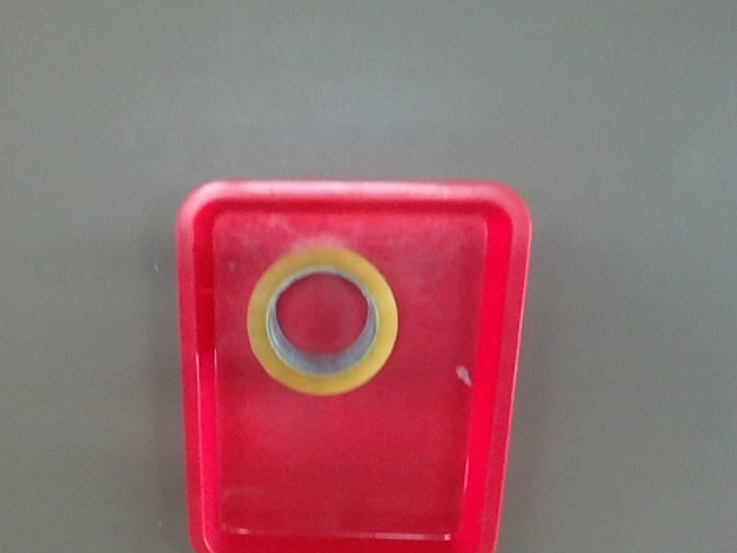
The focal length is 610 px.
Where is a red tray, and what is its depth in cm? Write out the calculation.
Location: (366, 471)
Opposite edges: (183, 376), (513, 380)
Size in the image = sqrt((513 - 183)^2 + (380 - 376)^2) = 330 px
Actual size ≈ 26.3 cm
Depth = focal length * actual size / size in the image = 610 * 26.3 / 330 = 48.6 cm
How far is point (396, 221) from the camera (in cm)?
47.8
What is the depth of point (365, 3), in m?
0.44
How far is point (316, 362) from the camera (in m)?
0.49
